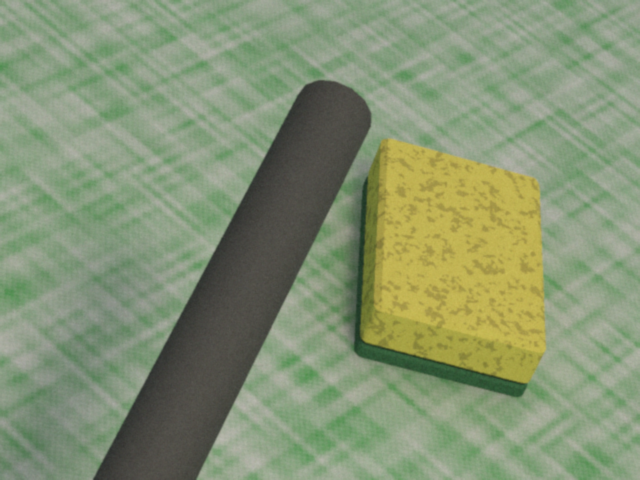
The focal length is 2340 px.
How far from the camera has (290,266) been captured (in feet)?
1.96

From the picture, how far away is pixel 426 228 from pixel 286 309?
0.06 m

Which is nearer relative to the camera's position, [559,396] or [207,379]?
[207,379]

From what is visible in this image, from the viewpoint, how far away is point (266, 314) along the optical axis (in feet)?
1.92

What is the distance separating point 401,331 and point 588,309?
0.310 feet

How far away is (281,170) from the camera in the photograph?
611 millimetres

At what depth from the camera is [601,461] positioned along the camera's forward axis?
0.77 meters

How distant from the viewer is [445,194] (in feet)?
2.67

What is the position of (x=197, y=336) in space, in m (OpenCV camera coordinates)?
(-0.030, 0.024, 0.571)

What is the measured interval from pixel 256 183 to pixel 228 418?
0.474ft

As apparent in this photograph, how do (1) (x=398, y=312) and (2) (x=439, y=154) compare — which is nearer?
(1) (x=398, y=312)

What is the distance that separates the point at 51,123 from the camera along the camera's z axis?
2.683ft

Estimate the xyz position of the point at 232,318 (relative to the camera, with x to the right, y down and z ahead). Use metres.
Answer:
(-0.022, 0.019, 0.576)

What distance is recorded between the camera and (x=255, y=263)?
0.59m

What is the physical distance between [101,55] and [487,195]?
0.15m

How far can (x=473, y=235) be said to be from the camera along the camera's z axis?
2.631 feet

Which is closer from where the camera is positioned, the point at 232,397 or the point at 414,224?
the point at 232,397
